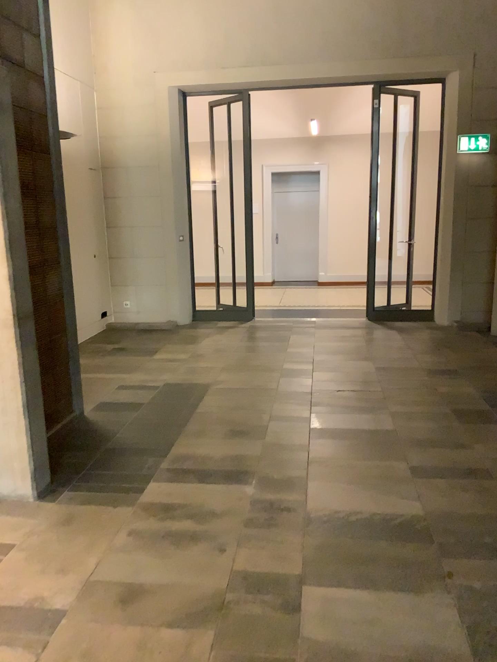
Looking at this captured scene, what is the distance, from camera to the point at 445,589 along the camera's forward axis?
2.22m

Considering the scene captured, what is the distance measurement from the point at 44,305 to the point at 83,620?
2297 mm

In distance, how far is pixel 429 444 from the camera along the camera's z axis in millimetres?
3584

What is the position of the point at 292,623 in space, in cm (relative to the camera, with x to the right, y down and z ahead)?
(17, 112, 206)

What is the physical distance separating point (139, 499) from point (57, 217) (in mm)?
2072

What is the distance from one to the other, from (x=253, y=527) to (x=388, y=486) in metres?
0.84

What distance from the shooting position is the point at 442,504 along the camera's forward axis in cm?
286

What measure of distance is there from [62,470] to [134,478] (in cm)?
47

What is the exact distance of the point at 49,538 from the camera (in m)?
2.65

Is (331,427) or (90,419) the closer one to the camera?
(331,427)

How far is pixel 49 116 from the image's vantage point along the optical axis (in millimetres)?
3793

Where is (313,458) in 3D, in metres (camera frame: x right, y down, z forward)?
(0.41, 0.83, 3.43)

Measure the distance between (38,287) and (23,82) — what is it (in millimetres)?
1330

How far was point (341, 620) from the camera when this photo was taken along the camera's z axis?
2070mm

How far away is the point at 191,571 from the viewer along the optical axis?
7.79 ft

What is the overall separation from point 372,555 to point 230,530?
679 millimetres

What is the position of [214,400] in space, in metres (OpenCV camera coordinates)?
(-0.27, 0.63, 4.52)

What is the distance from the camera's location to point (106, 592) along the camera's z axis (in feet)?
7.42

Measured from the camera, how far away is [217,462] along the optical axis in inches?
134
